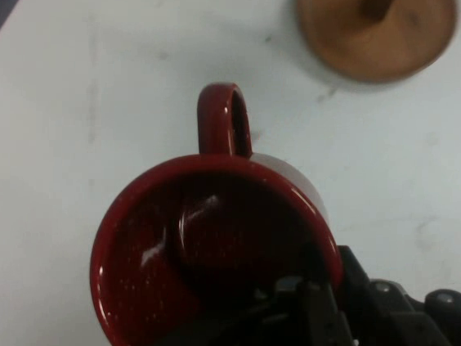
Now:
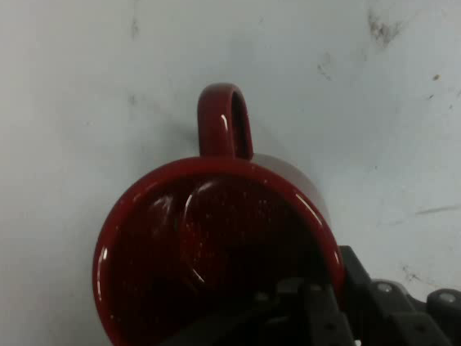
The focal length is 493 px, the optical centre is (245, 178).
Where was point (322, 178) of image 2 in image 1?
hidden
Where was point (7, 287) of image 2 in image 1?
[0, 319]
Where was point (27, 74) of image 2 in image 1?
[19, 168]
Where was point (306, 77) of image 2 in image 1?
hidden
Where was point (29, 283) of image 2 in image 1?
[17, 315]
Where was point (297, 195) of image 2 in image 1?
moved
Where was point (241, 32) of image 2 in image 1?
[166, 137]
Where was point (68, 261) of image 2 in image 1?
[47, 296]
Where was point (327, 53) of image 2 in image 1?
hidden
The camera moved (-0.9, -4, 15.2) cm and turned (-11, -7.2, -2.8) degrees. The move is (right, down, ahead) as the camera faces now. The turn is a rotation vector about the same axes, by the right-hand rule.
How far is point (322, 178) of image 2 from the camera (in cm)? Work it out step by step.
In image 1: hidden, so can't triangulate
Depth ~ 27.2 cm
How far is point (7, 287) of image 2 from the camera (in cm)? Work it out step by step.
In image 1: (0, 319)
Lens distortion: small
Without the rotation = (0, 319) rotated by (11, 7.2, 2.8) degrees = (76, 207)
Parallax in y = 207 - 287 = -80 px
Pixels from centre = 207 - 178 = 29 px
Depth = (focal length * move down - pixels from centre * move ahead) / parallax = (493 * (-4) - 29 * 15.2) / (-80) = (-1972 - 440.8) / (-80) = -2412.8 / (-80) = 30.2 cm
